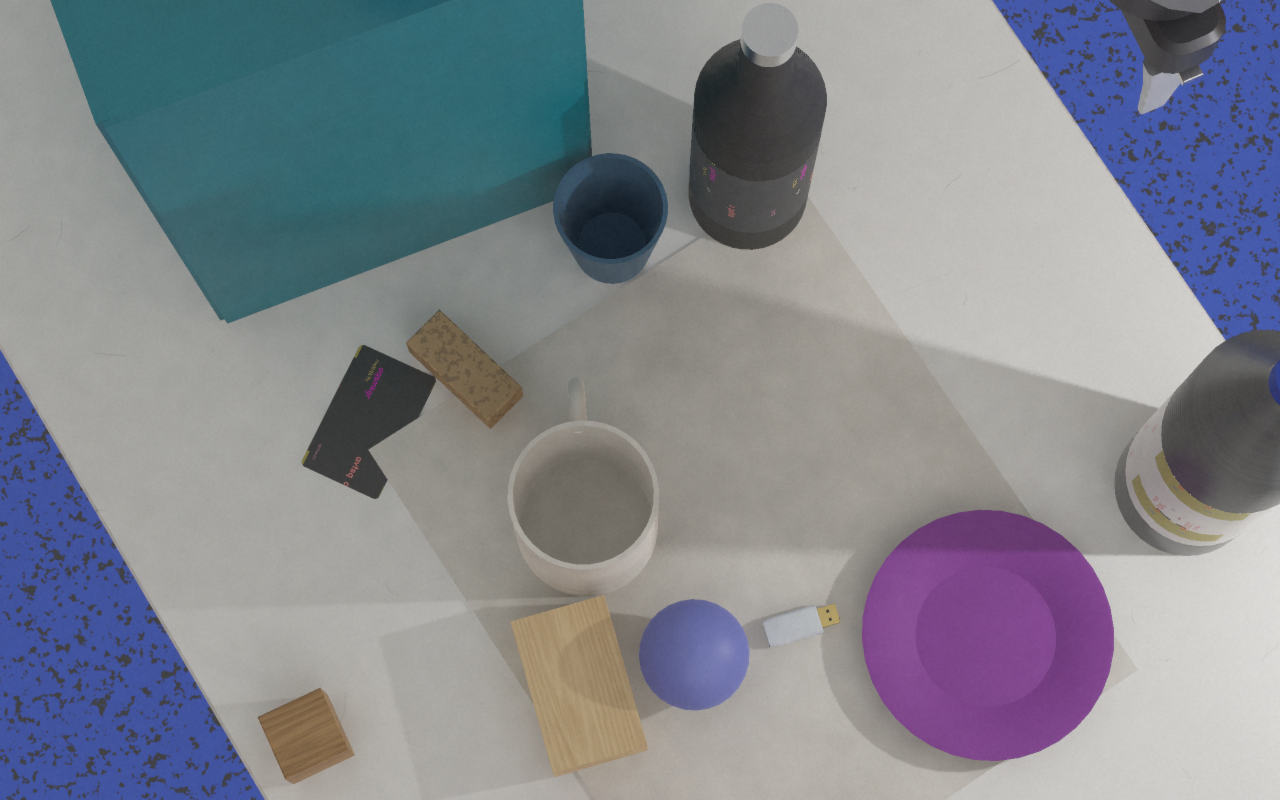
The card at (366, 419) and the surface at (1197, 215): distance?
About 1.09 meters
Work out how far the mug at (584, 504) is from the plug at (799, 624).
About 0.15 meters
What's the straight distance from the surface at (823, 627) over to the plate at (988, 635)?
About 0.10 meters
